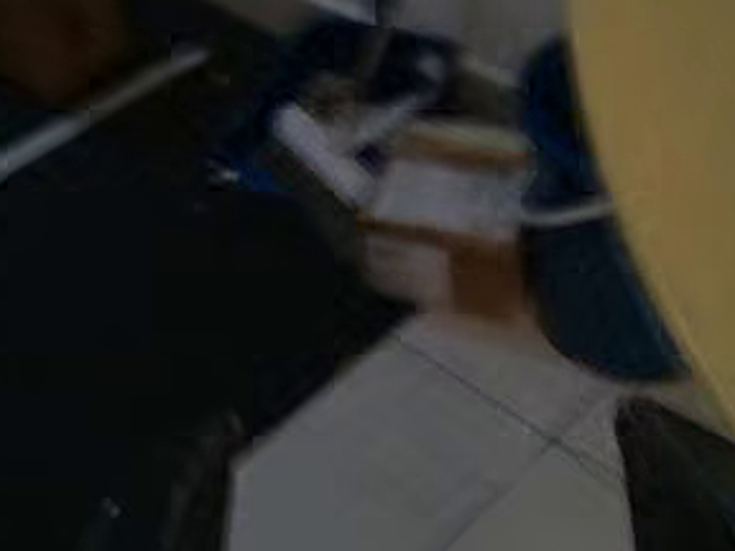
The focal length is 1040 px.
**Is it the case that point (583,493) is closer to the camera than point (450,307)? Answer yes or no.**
Yes

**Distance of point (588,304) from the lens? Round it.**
96 cm

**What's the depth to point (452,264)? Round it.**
102 cm

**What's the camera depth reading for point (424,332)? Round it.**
104 cm

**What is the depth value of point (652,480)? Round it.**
10 cm

